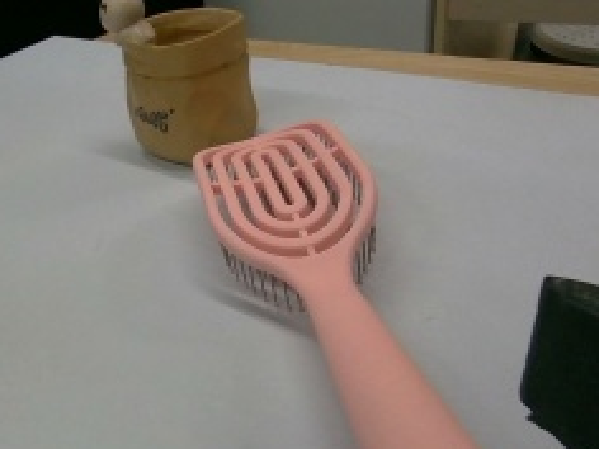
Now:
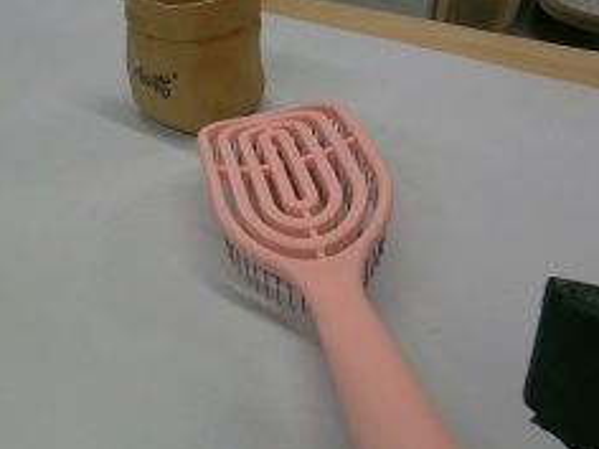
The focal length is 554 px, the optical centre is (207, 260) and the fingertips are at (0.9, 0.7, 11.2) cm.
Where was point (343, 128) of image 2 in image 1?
[328, 140]
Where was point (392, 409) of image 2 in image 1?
[381, 378]
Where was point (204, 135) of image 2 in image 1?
[199, 159]
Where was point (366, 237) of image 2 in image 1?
[354, 231]
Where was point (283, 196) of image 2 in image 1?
[273, 203]
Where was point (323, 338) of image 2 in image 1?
[317, 327]
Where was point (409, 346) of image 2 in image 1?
[405, 334]
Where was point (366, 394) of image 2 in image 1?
[357, 368]
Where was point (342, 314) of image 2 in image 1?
[333, 302]
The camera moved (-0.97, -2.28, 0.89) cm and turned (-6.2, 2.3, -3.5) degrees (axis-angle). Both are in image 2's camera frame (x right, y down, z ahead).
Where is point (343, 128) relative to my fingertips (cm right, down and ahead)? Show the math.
Same point in image 1: (328, 140)
Lens distortion: small
Without the rotation = (328, 140) rotated by (6.2, -2.3, 3.5) degrees = (317, 84)
Disparity in y = 84 - 128 = -44 px
Pixels from centre = 84 - 260 = -176 px
Depth = (focal length × move down - pixels from centre × move ahead) / disparity = (554 × (-2.28) - (-176) × 0.89) / (-44) = (-1263.12 - (-156.64)) / (-44) = -1106.48 / (-44) = 25.1 cm
Right of the camera = (x - centre x) × depth / focal length = (343 - 207) × 25.1 / 554 = 6.2 cm
Down from the camera = (y - centre y) × depth / focal length = (128 - 260) × 25.1 / 554 = -6.0 cm
From the fingertips = (right, down, depth) - fingertips = (6.2, -6.0, 25.1) - (0.9, 0.7, 11.2) = (5.3, -6.7, 13.9) cm
Would closing now pinch that exact spot? no
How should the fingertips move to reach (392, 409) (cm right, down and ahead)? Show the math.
Same point in image 1: (381, 378)
Lens distortion: small
Without the rotation = (381, 378) rotated by (6.2, -2.3, 3.5) degrees = (349, 325)
Disparity in y = 325 - 409 = -84 px
Pixels from centre = 325 - 260 = 65 px
Depth = (focal length × move down - pixels from centre × move ahead) / disparity = (554 × (-2.28) - 65 × 0.89) / (-84) = (-1263.12 - 57.85) / (-84) = -1320.97 / (-84) = 15.7 cm
Right of the camera = (x - centre x) × depth / focal length = (392 - 207) × 15.7 / 554 = 5.2 cm
Down from the camera = (y - centre y) × depth / focal length = (409 - 260) × 15.7 / 554 = 4.2 cm
From the fingertips = (right, down, depth) - fingertips = (5.2, 4.2, 15.7) - (0.9, 0.7, 11.2) = (4.3, 3.5, 4.5) cm
Would closing now pinch that exact spot? no
